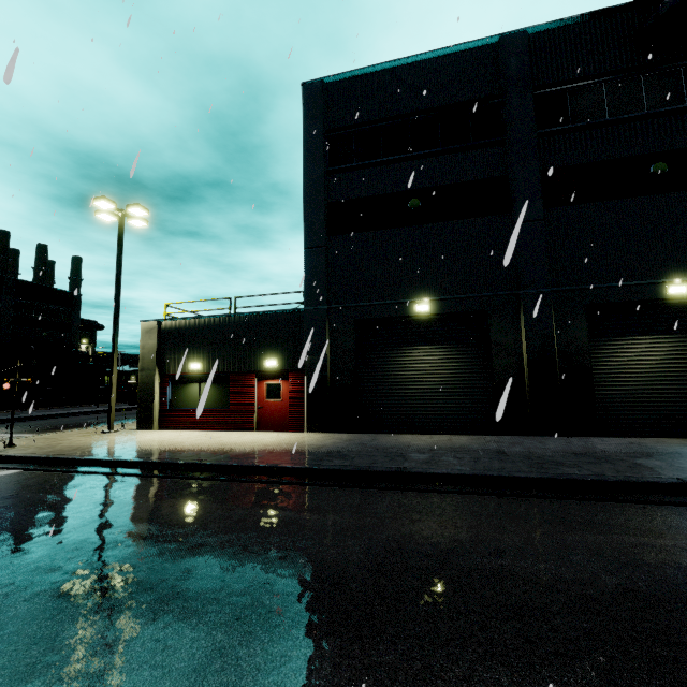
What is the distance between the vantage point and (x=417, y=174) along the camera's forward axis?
13547 millimetres

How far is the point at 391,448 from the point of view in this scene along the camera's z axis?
9883 mm

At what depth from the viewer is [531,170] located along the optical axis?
484 inches

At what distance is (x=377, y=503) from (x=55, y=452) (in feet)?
33.5

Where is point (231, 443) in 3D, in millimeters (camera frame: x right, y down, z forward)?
(-3656, 3271, 11195)

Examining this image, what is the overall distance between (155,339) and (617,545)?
16.6 m

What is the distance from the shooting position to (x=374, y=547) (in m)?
4.53

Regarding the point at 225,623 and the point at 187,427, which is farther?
the point at 187,427

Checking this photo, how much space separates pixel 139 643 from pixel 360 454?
6.56 meters

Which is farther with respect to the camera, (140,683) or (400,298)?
(400,298)

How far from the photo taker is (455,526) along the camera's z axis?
513cm

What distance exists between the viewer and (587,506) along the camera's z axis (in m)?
5.83

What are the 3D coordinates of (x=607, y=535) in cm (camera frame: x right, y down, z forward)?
(364, 265, 475)

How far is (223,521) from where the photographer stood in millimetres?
5527

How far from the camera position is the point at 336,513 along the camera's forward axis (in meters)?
5.74

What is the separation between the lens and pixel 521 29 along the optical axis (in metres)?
12.9

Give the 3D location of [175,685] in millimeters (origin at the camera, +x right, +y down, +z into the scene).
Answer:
(-1230, 2504, 2516)

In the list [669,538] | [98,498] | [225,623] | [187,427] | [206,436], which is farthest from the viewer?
[187,427]

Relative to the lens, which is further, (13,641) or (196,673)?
(13,641)

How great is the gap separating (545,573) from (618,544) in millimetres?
1459

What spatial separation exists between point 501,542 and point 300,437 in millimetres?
8476

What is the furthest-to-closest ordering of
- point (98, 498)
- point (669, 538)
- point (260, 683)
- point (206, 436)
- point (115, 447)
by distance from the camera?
point (206, 436), point (115, 447), point (98, 498), point (669, 538), point (260, 683)

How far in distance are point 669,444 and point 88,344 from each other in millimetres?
80475
